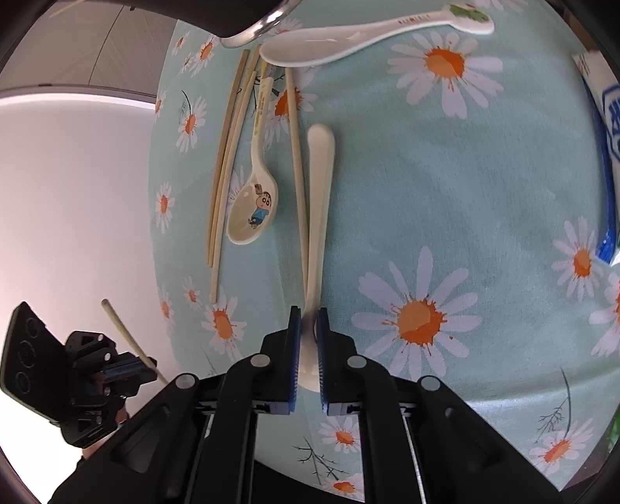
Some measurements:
How far away does the point at (485, 260) sit from the point where this was shot?
8cm
What's the camera-distance offset of the point at (106, 272) beyond the point at (496, 235)?
84cm
distance from camera to the point at (143, 198)?
114cm
How far is the point at (157, 250) away from the point at (450, 152)?
31cm
Estimate the camera's range to the point at (408, 361).
11cm
Depth check: is the point at (450, 152) in front of the point at (157, 250) from the camera's point of view?
Yes
I'd like to know the distance between the point at (143, 198) and the point at (408, 361).
151cm
Please estimate how far the point at (496, 235) lies from the point at (106, 272).
144cm
